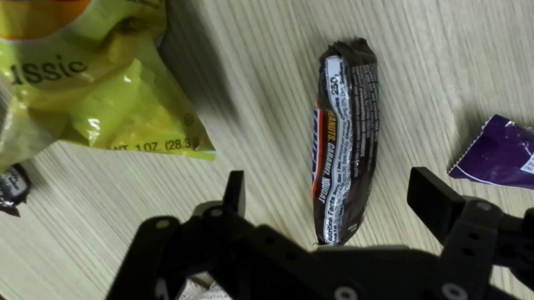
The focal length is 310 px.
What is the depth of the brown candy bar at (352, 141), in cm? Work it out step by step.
Actual size: about 3.6 cm
Endpoints: (313, 140), (378, 142)
Size in pixels = sqrt((378 - 313)^2 + (142 - 140)^2) = 65 px
Depth = focal length * actual size / size in pixels = 310 * 3.6 / 65 = 17.2 cm
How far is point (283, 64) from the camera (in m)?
0.181
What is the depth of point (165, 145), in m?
0.154
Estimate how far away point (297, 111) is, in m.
0.191
